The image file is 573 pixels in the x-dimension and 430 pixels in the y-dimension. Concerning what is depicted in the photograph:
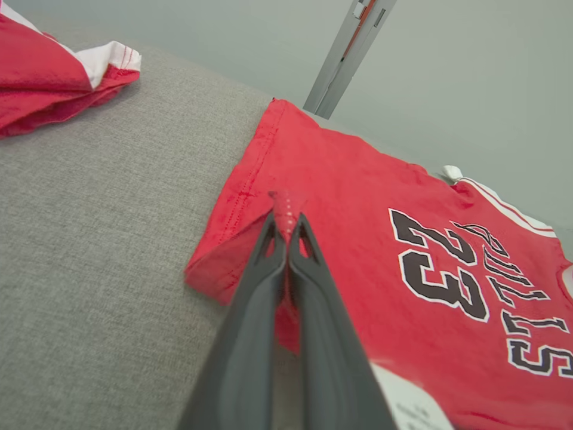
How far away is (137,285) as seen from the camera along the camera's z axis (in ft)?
0.467

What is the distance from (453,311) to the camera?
214mm

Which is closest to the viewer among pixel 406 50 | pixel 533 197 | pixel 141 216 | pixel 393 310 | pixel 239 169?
pixel 141 216

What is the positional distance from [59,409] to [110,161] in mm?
137

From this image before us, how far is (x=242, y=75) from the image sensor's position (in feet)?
2.154

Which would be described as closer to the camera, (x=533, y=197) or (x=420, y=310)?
(x=420, y=310)

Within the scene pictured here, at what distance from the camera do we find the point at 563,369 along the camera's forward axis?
8.42 inches

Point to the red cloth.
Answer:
[286, 208]

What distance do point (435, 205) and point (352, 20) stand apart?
475mm

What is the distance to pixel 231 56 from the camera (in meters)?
0.630

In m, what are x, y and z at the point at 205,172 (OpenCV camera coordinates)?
(-0.059, -0.031, 0.210)

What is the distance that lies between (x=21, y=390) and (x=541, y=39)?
919mm

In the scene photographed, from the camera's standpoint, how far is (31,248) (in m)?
0.133

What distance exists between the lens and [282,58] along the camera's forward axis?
634mm

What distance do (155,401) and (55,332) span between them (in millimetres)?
51

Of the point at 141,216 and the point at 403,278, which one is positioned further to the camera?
the point at 403,278

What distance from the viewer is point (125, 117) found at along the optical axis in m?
0.218

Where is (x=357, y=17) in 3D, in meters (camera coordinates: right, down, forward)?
(0.145, -0.405, 0.580)
